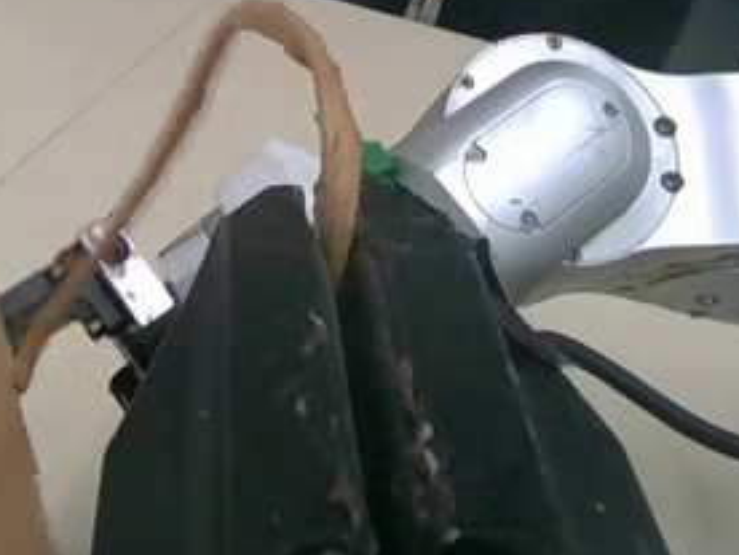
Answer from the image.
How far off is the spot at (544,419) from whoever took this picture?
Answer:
6.9 centimeters
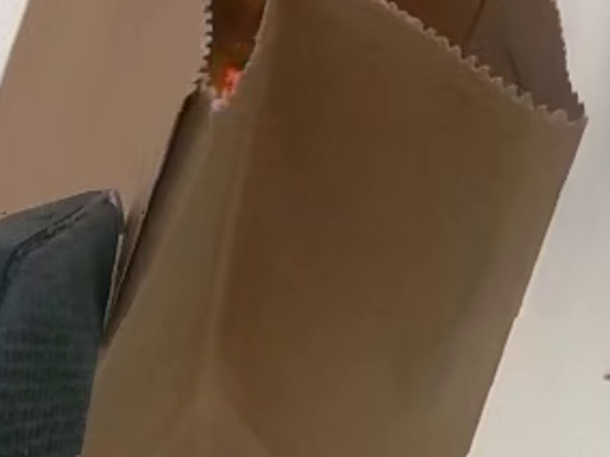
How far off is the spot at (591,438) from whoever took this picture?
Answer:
25.6 centimeters
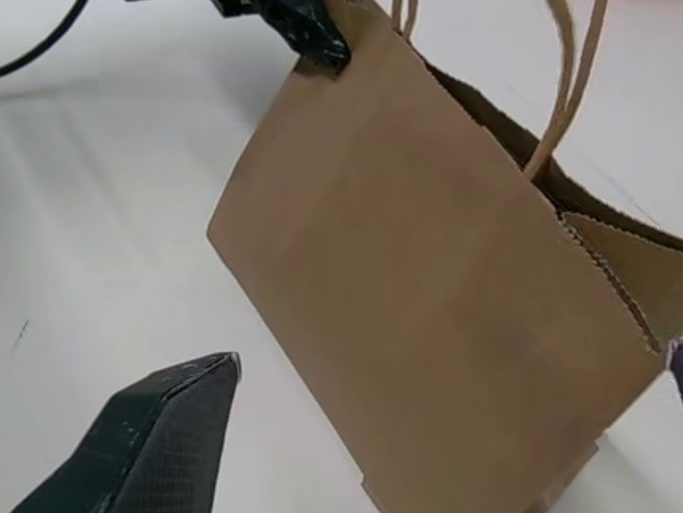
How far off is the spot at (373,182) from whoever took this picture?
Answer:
23.5 centimeters
